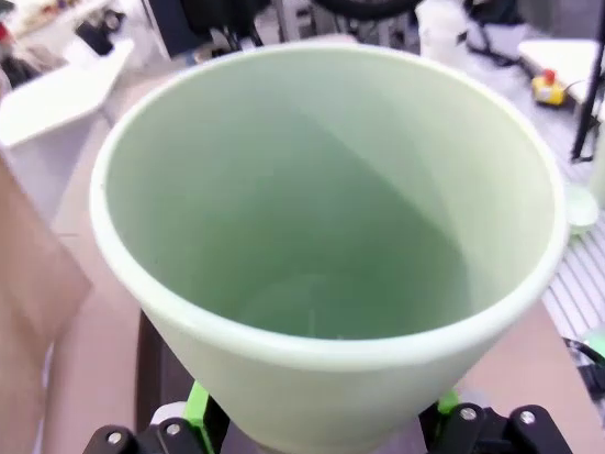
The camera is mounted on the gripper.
more distant: the spot at pixel (409,36) or the spot at pixel (96,255)	the spot at pixel (409,36)
farther object (the spot at pixel (201,431) | the spot at pixel (592,188))	the spot at pixel (592,188)
the spot at pixel (112,25) depth value	23 centimeters
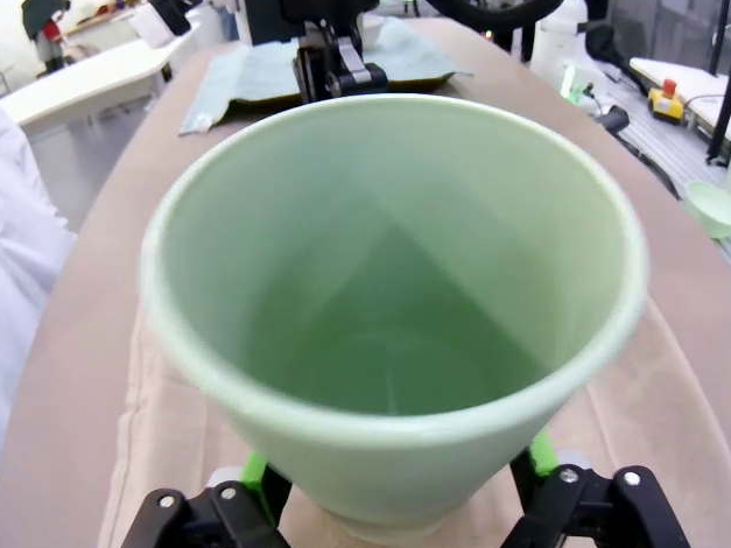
more distant: the green tumbler @ (389,323) or the spot at pixel (191,119)	the spot at pixel (191,119)
farther object (the spot at pixel (528,342) | the spot at pixel (147,329))	the spot at pixel (147,329)
the spot at pixel (124,209) depth value	38 centimeters
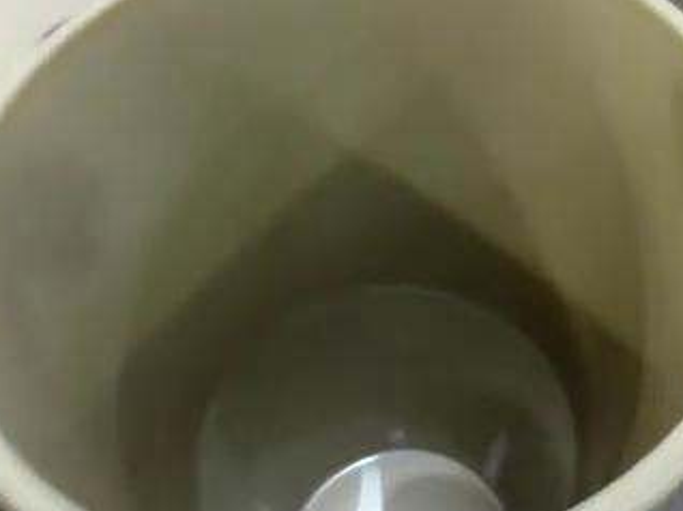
more distant: the spot at pixel (649,271) or the spot at pixel (428,207)	the spot at pixel (428,207)
farther object (the spot at pixel (660,89) | the spot at pixel (112,462))	the spot at pixel (112,462)
the spot at pixel (187,147) depth value	13 centimeters
